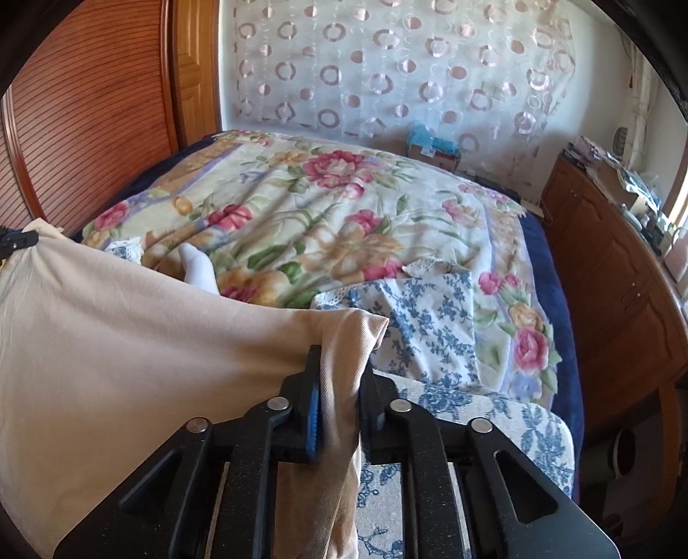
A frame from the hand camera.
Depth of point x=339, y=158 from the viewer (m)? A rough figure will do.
about 0.91 meters
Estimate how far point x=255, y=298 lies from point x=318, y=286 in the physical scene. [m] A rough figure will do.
about 0.12 meters
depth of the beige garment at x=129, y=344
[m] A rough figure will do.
about 0.12 meters
